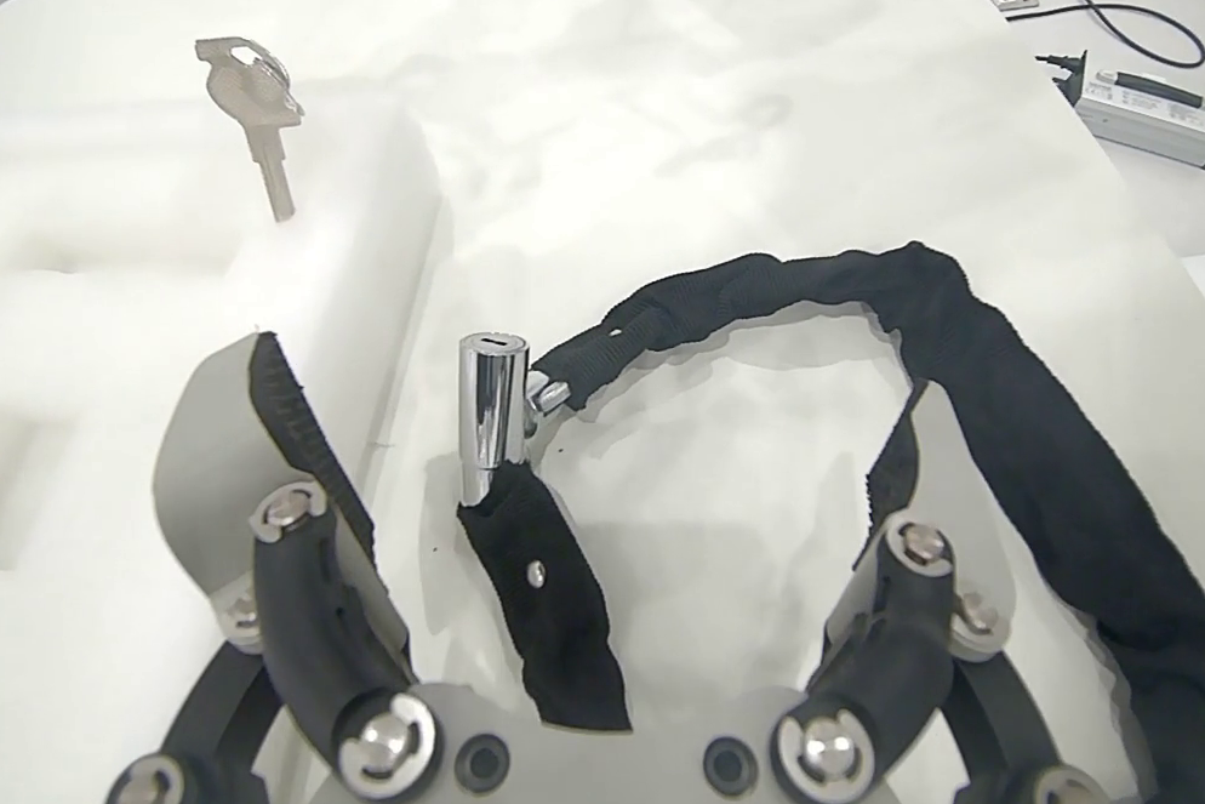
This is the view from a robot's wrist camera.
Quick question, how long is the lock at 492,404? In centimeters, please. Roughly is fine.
4 centimeters

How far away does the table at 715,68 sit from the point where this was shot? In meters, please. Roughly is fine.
0.27 meters

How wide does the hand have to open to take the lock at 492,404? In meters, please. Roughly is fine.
0.02 meters

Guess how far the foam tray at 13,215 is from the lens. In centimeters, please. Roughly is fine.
20 centimeters

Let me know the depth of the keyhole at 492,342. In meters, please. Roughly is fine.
0.16 meters

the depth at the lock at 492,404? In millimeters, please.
156 millimeters

